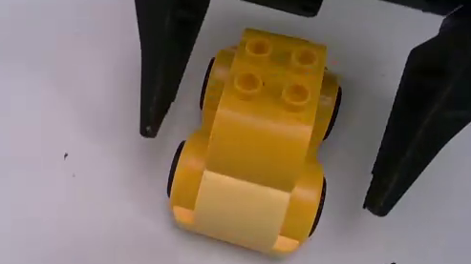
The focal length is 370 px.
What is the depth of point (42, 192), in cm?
17.3
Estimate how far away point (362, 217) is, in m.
0.166
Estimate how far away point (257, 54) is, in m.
0.140
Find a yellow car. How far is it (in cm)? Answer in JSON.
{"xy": [247, 180], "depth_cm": 13.3}
